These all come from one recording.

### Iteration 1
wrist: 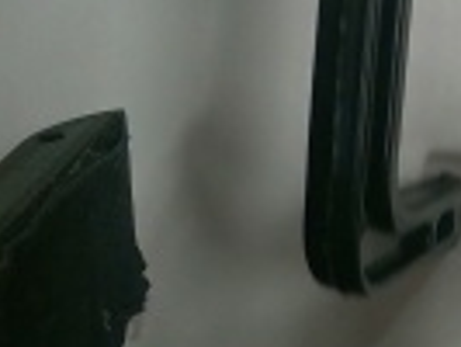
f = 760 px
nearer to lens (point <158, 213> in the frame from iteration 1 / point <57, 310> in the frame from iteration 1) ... point <57, 310> in the frame from iteration 1
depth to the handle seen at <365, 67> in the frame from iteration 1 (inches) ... 3.0

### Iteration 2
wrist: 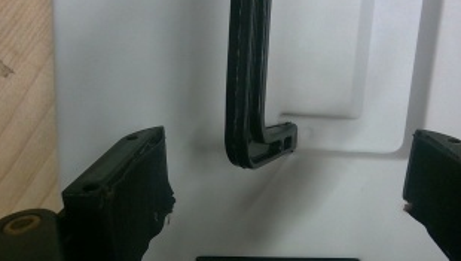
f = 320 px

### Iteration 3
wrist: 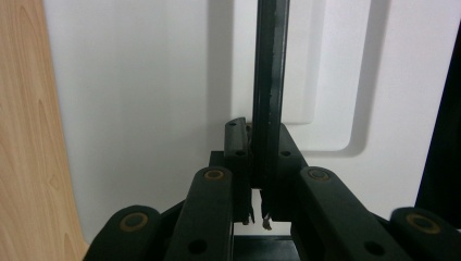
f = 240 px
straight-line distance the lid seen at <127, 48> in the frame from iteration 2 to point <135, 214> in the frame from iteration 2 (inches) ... 2.6
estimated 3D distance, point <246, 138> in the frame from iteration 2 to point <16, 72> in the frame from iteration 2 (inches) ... 4.6
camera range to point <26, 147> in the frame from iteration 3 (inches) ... 11.2
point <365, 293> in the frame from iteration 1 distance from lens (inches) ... 3.3
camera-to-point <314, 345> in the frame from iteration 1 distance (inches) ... 4.9
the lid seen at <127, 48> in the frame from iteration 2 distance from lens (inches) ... 4.7
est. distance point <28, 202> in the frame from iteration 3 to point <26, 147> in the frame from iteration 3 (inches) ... 3.0
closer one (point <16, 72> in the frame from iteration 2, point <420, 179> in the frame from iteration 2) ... point <420, 179> in the frame from iteration 2
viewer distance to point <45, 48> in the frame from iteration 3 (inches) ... 10.1
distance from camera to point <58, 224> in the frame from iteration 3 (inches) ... 12.2
